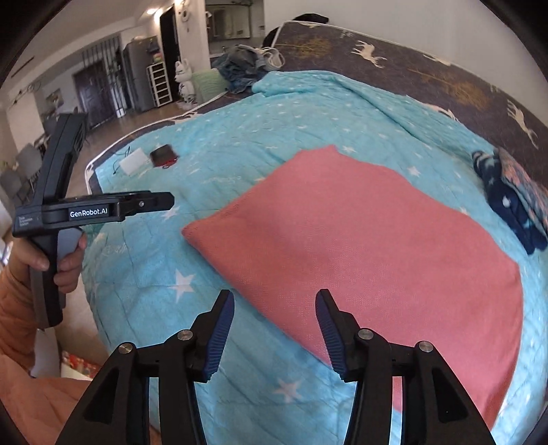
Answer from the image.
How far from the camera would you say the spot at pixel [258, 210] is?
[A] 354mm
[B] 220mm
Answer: [B] 220mm
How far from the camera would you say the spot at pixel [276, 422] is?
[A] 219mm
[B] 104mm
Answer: [B] 104mm
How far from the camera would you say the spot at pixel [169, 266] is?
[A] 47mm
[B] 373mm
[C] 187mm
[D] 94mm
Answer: [C] 187mm
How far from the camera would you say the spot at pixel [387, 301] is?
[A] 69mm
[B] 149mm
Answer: [B] 149mm
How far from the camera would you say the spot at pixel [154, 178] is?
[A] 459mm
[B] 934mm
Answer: [A] 459mm
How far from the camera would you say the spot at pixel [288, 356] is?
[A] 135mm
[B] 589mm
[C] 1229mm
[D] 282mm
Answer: [A] 135mm
